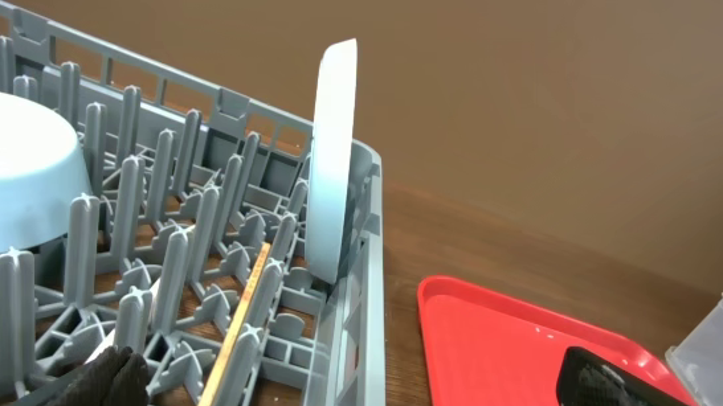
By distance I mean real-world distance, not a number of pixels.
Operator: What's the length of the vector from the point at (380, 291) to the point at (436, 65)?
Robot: 41.6 centimetres
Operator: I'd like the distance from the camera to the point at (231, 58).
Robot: 56.2 centimetres
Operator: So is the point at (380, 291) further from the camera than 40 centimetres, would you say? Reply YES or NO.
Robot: NO
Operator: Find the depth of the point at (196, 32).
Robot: 54.7 centimetres
